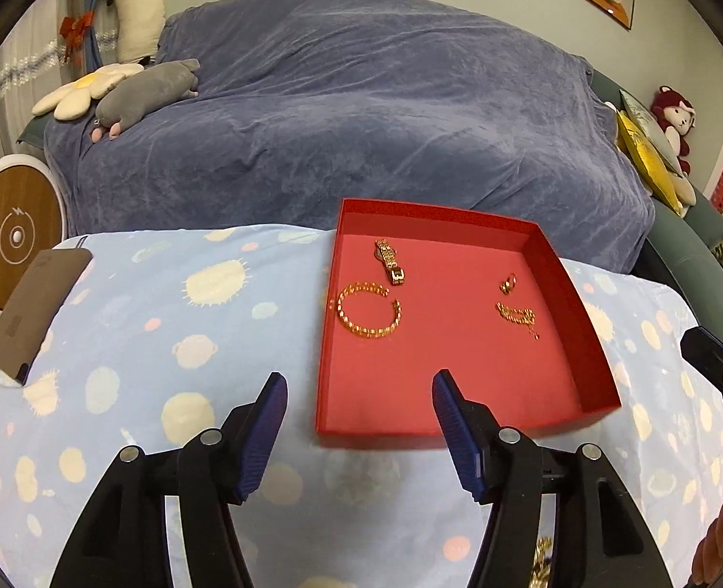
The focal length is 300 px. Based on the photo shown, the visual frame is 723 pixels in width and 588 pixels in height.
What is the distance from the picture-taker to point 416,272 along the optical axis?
1.015ft

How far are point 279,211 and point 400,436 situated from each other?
0.69 meters

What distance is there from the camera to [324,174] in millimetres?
684

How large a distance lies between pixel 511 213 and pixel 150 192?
3.358ft

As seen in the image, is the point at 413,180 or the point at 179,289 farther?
the point at 413,180

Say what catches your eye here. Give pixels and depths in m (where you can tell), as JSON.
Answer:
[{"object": "bracelet", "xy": [369, 313]}, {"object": "dotted cloth", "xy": [167, 327], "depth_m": 0.232}, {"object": "red tray", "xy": [571, 289], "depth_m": 0.248}, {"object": "ring", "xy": [509, 284]}]

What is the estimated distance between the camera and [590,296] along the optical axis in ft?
1.05

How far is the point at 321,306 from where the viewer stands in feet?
0.88

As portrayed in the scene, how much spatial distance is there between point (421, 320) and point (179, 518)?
26.1 cm

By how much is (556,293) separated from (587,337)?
7.0cm

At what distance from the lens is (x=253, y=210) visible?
73.6 cm

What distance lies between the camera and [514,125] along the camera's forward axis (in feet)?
2.60

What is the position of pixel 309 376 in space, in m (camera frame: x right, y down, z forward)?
(-0.040, 0.064, 0.222)

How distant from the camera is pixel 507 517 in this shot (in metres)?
0.04

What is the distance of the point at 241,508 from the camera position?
14.8cm

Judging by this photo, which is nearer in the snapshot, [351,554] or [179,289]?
[351,554]

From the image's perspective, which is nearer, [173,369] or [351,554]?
[351,554]

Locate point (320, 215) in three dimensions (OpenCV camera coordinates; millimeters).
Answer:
(-105, -201, 745)
